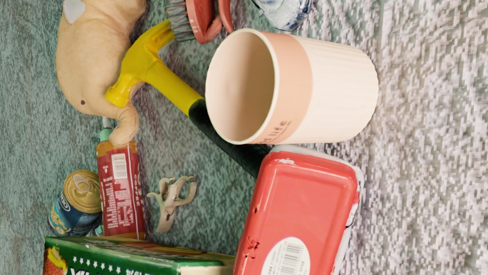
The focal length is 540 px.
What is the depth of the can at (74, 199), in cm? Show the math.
Edges: (76, 170), (76, 236)
Real span ~ 10.4 cm
Span in pixels = 236 - 170 = 66 px
Distance from the camera = focal length * real span / span in pixels = 540 * 10.4 / 66 = 85.1 cm
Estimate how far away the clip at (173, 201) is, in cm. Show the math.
Edges: (195, 178), (155, 229)
Real span ~ 7.9 cm
Span in pixels = sqrt((195 - 155)**2 + (229 - 178)**2) = 65 px
Distance from the camera = focal length * real span / span in pixels = 540 * 7.9 / 65 = 65.6 cm
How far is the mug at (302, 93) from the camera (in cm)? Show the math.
Edges: (205, 88), (379, 88)
Real span ~ 13.7 cm
Span in pixels = 379 - 205 = 174 px
Distance from the camera = focal length * real span / span in pixels = 540 * 13.7 / 174 = 42.5 cm
